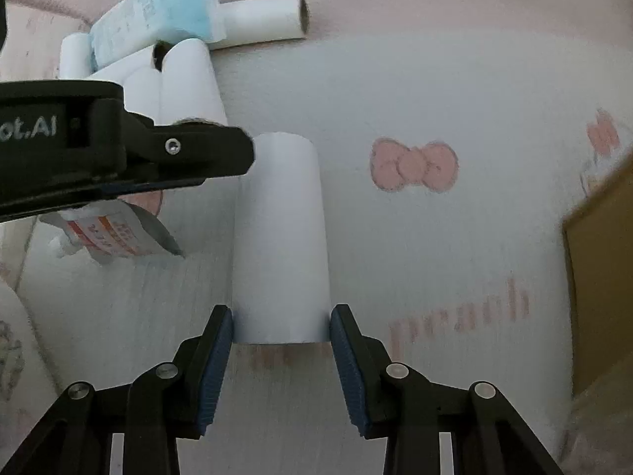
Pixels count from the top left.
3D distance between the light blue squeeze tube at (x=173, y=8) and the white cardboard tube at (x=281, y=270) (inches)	8.7
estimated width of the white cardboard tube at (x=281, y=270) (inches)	1.5
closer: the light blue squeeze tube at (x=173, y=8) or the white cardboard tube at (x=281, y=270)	white cardboard tube
